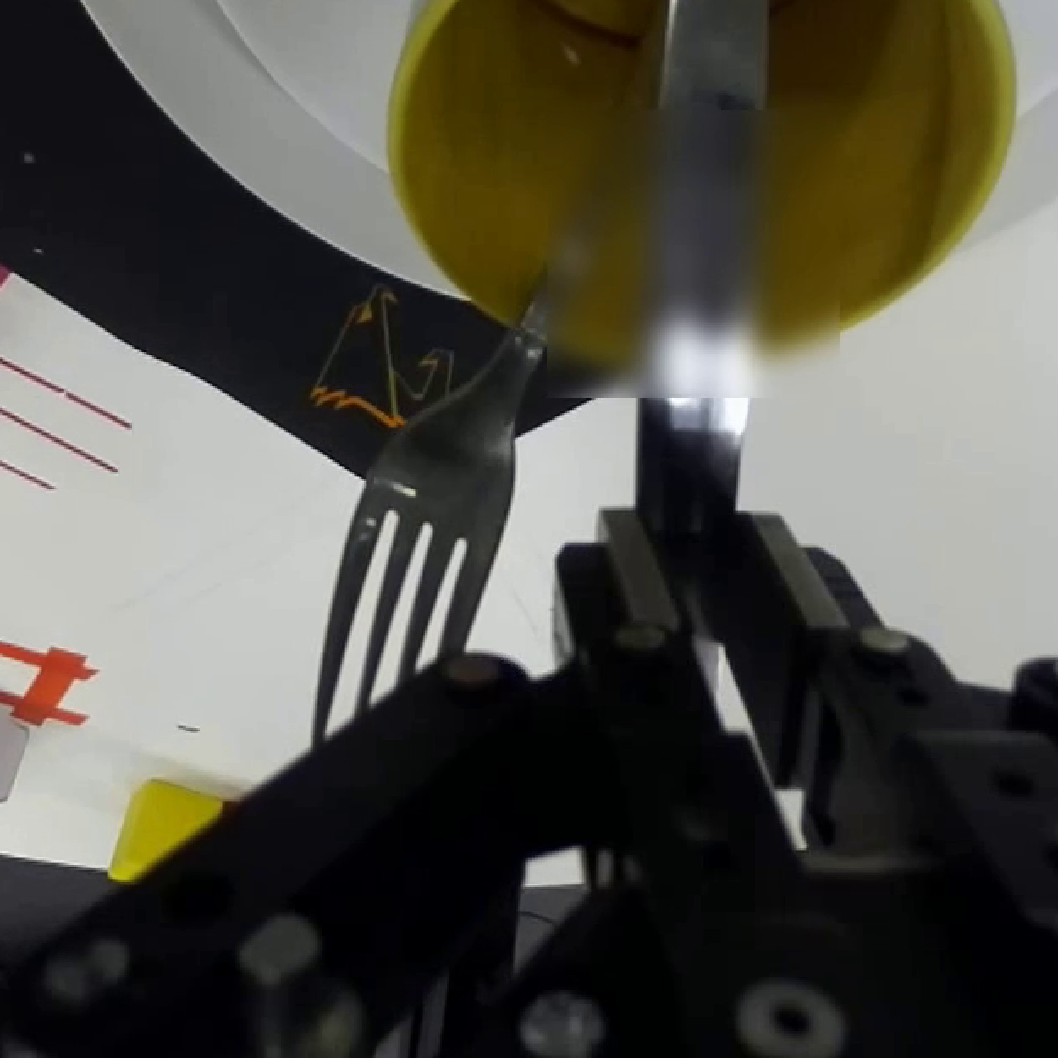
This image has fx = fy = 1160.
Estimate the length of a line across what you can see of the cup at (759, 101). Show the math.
True span ≈ 7.9 cm
Edges: (391, 101), (1014, 101)
Span in pixels = 1014 - 391 = 623 px
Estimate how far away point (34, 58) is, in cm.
28.8
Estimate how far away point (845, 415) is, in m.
0.36
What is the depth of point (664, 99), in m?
0.16
